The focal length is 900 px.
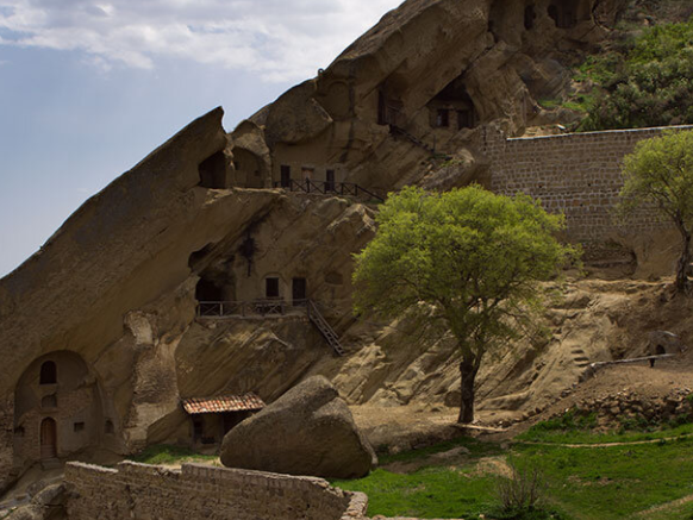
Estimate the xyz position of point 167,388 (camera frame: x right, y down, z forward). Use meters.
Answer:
(-5.31, 3.82, 26.64)

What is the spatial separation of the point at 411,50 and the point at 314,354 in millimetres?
12629

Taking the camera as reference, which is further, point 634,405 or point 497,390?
point 497,390

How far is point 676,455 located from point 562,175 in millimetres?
14518

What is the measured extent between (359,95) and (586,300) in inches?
501

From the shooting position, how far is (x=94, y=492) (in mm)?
21376

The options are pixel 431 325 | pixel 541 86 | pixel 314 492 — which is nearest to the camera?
pixel 314 492

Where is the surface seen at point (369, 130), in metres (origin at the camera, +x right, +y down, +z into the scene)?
(0.88, -4.84, 33.98)

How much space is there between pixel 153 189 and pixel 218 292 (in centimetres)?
444

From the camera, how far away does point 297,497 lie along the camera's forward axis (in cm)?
1593

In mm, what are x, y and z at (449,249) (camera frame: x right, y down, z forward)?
(2515, -256, 21957)

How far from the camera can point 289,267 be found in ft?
97.5

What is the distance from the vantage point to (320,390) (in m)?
18.6

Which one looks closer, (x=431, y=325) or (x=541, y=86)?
(x=431, y=325)

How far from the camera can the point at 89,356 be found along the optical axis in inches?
1069

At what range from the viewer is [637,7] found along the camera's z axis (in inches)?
1952

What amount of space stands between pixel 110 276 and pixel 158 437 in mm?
4967

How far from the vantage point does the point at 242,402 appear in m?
26.9

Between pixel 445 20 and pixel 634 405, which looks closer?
pixel 634 405

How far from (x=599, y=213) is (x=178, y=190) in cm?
1322

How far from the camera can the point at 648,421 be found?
1902cm

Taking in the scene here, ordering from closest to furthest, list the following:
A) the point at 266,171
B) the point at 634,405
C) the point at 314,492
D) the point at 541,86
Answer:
the point at 314,492, the point at 634,405, the point at 266,171, the point at 541,86

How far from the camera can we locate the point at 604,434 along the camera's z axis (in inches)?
754
